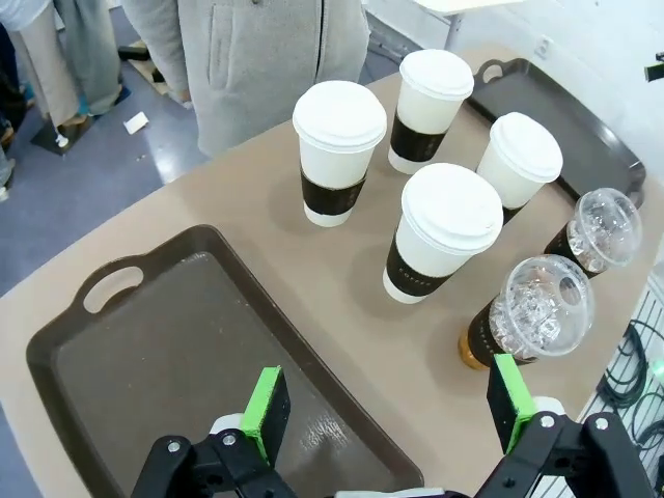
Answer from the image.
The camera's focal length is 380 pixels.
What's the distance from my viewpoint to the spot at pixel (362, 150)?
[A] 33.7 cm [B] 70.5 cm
[A] 33.7 cm
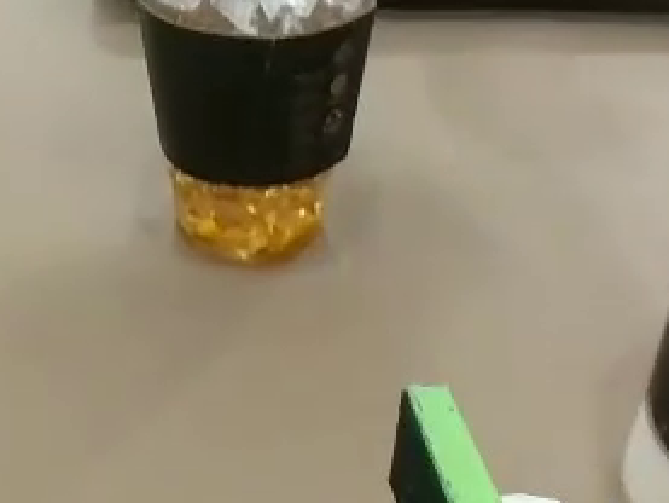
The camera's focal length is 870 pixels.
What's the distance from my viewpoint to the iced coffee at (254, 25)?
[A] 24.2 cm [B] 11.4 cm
[A] 24.2 cm
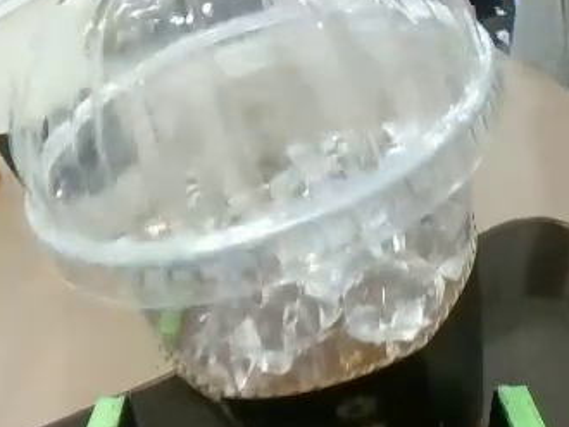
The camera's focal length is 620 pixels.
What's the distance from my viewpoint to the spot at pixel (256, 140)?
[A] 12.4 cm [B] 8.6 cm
[B] 8.6 cm
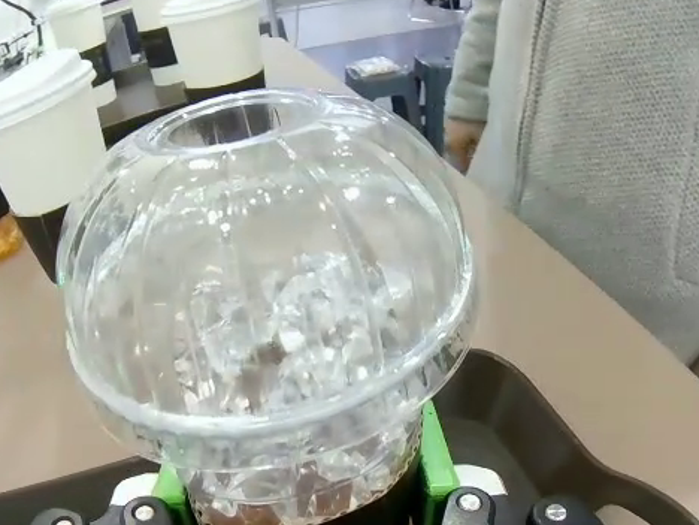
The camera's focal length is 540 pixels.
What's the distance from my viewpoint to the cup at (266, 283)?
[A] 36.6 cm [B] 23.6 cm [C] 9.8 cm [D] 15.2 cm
[C] 9.8 cm
